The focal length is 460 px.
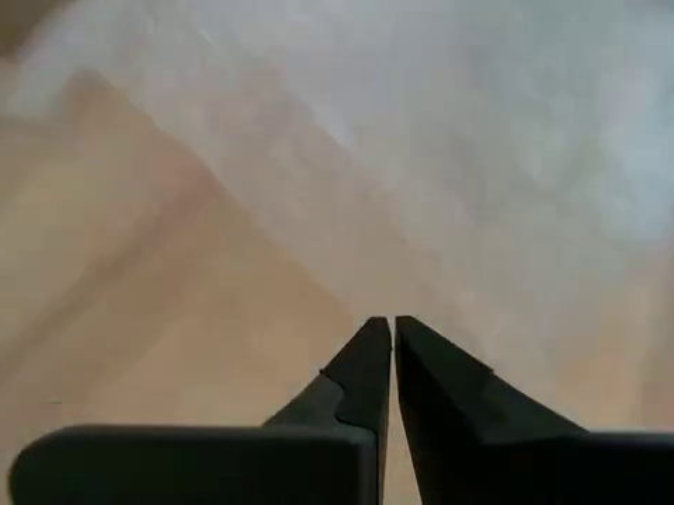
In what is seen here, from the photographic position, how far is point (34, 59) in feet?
0.800

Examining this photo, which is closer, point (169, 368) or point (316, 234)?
point (169, 368)

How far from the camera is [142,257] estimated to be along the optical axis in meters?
0.194

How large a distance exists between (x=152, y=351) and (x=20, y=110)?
0.149 meters

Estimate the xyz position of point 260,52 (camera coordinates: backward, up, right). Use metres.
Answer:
(-0.273, 0.120, -0.046)

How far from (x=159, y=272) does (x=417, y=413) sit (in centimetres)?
14.9

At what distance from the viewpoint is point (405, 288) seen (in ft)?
0.675

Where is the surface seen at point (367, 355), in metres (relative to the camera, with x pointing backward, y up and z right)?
(-0.081, -0.018, 0.005)

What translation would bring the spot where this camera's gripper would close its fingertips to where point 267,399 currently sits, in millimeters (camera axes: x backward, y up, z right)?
(-62, -35, -36)

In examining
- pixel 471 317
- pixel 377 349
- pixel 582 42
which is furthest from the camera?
pixel 582 42

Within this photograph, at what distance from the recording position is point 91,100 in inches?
9.27

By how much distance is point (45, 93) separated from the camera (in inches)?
9.17

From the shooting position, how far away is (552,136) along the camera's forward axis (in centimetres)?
27.3

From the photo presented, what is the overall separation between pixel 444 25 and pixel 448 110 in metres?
0.083

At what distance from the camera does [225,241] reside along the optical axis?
0.204 meters

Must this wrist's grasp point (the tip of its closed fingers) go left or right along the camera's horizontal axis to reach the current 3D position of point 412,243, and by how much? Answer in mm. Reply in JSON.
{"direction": "right", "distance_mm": 26}

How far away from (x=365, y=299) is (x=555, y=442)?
0.541 feet

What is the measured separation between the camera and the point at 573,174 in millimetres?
259

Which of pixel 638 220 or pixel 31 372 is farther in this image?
pixel 638 220

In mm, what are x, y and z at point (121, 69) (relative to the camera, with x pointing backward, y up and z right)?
(-250, 101, -119)

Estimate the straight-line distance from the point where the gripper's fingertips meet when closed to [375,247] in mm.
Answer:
108

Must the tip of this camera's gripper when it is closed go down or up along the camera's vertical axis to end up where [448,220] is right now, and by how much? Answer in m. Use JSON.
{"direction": "up", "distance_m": 0.036}

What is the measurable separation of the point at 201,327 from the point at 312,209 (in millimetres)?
77

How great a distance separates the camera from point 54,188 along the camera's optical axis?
205mm

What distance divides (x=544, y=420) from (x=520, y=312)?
0.517 feet

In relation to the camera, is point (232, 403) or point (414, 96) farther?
point (414, 96)

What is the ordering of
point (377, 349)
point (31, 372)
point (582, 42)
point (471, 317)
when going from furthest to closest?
point (582, 42), point (471, 317), point (31, 372), point (377, 349)
